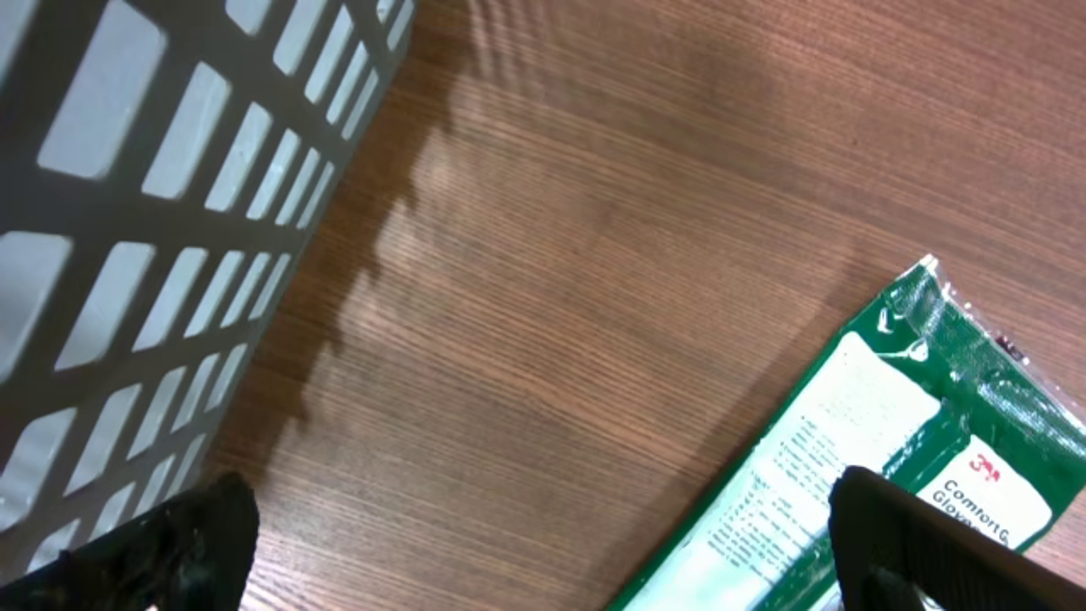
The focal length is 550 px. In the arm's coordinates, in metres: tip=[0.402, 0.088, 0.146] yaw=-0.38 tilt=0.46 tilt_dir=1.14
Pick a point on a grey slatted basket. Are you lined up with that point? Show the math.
Grey slatted basket: pixel (187, 107)
Going straight down, the gripper lands at: (532, 382)
Gap right in the picture ≈ -0.067 m
Gap up in the picture ≈ 0.070 m
Picture right, in the arm's axes = (cos(yaw), sin(yaw)) = (cos(-0.38), sin(-0.38)) = (0.929, -0.371)
Picture up, in the arm's axes = (-sin(yaw), cos(yaw)) = (0.371, 0.929)
Move = gap right * picture right + gap up * picture up = -0.067 * (0.929, -0.371) + 0.070 * (0.371, 0.929) = (-0.036, 0.090) m
Goal = tip + move = (0.402, 0.088) + (-0.036, 0.090) = (0.366, 0.178) m
Length of the move = sqrt((-0.036)^2 + 0.090^2) = 0.097 m
Lined up (within 0.02 m)? 0.097 >= 0.02, so no
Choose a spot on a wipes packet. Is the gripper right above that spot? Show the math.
Wipes packet: pixel (922, 404)
Going straight down, the gripper lands at: (532, 382)
Gap right in the picture ≈ 0.176 m
Gap up in the picture ≈ -0.007 m
Picture right, in the arm's axes = (cos(yaw), sin(yaw)) = (cos(-0.38), sin(-0.38)) = (0.929, -0.371)
Picture up, in the arm's axes = (-sin(yaw), cos(yaw)) = (0.371, 0.929)
Move = gap right * picture right + gap up * picture up = 0.176 * (0.929, -0.371) + (-0.007) * (0.371, 0.929) = (0.161, -0.072) m
Goal = tip + move = (0.402, 0.088) + (0.161, -0.072) = (0.563, 0.016) m
Length of the move = sqrt(0.161^2 + (-0.072)^2) = 0.176 m
Lined up (within 0.02 m)? 0.176 >= 0.02, so no
